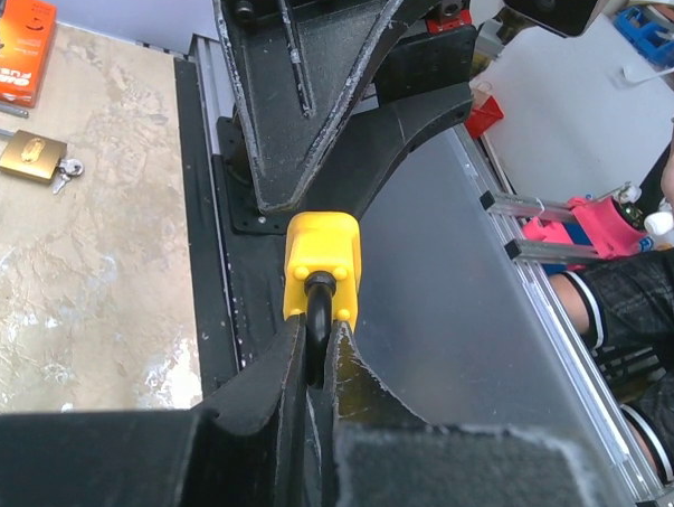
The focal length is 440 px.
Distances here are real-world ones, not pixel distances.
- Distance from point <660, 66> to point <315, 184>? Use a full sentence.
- The estimated distance from point <660, 66> to point <315, 184> is 2.548 m.
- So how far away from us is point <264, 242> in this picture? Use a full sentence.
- The distance between the camera and point <264, 242> comes out to 0.533 m.
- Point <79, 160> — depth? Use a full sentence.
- Measured from the camera, point <79, 160> is 0.482 m away.
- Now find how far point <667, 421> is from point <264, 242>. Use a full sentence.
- The Euclidean distance from point <264, 242> to point <667, 421> measures 0.739 m.
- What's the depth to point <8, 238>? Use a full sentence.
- The depth of point <8, 238> is 0.400 m.
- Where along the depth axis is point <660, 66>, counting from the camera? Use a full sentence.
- From the lens, point <660, 66> is about 2.048 m away.
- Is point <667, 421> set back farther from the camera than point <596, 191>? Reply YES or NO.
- NO
